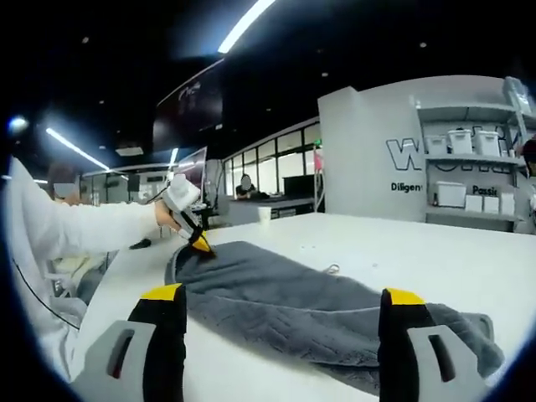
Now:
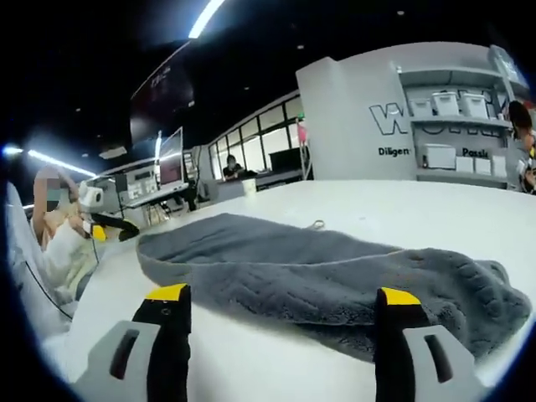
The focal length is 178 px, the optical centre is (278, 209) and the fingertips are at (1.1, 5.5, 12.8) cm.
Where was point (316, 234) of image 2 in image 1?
[332, 279]
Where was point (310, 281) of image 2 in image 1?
[329, 328]
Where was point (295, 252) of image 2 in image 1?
[312, 296]
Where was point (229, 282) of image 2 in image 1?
[259, 323]
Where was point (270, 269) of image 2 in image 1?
[294, 314]
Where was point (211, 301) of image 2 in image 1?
[239, 336]
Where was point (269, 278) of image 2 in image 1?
[295, 324]
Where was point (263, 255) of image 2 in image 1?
[283, 296]
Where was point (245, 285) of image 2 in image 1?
[275, 328]
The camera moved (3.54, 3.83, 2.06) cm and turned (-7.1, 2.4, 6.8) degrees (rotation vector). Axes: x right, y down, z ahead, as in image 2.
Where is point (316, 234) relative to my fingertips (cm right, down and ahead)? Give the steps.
Same point in image 1: (332, 279)
Lens distortion: too large to triangulate
Depth by eye ≈ 31.1 cm
Right of the camera ≈ 7.0 cm
Down from the camera ≈ 4.4 cm
From the fingertips = (right, down, depth) - fingertips = (7.0, 4.4, 31.1) - (1.1, 5.5, 12.8) = (5.9, -1.1, 18.3) cm
Between the fingers? no
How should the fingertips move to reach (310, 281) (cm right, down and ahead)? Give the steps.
Same point in image 1: (329, 328)
Lens distortion: too large to triangulate
Depth by eye ≈ 17.1 cm
Right of the camera ≈ 3.3 cm
Down from the camera ≈ 7.5 cm
From the fingertips = (right, down, depth) - fingertips = (3.3, 7.5, 17.1) - (1.1, 5.5, 12.8) = (2.2, 2.0, 4.3) cm
Between the fingers? no
